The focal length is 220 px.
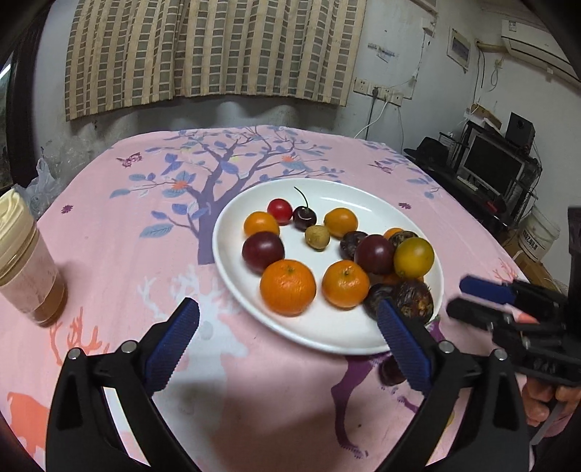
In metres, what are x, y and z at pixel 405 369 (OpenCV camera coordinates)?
(0.049, 0.054, 0.072)

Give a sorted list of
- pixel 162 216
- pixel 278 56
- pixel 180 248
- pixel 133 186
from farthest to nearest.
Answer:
pixel 278 56, pixel 133 186, pixel 162 216, pixel 180 248

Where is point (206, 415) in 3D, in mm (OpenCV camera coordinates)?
(-56, 123, 111)

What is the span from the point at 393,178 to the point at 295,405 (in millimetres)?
505

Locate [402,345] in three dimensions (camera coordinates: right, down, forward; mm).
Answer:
(49, 46, 79)

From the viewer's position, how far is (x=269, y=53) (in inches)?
27.93

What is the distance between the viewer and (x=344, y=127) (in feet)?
3.568

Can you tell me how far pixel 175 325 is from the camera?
0.272 ft

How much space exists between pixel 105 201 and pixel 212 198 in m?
0.187

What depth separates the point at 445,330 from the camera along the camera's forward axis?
0.604 ft

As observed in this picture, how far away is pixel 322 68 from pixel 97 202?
99.7 centimetres

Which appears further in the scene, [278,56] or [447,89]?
[447,89]

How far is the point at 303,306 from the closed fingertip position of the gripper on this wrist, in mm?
45

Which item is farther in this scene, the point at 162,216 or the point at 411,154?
the point at 411,154

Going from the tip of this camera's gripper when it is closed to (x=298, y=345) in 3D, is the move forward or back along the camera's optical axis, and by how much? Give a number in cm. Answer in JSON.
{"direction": "forward", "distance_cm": 3.7}

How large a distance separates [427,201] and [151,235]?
500mm

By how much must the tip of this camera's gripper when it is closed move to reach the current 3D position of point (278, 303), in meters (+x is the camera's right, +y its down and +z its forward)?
(-0.007, 0.014, 0.033)

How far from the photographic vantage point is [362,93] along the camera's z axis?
0.973 meters

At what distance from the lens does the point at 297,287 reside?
0.165 meters

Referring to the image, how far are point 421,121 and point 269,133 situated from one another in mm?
1154

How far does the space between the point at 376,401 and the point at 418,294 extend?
9.4cm

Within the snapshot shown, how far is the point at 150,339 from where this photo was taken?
71 mm

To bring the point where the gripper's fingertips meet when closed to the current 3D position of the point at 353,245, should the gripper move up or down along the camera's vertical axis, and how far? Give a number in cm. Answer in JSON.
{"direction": "up", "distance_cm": 2.8}

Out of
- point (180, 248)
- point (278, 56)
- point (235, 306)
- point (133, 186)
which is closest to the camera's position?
point (235, 306)

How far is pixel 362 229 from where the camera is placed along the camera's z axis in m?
0.293

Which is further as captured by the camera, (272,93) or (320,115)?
(320,115)

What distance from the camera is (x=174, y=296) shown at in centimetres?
18.2
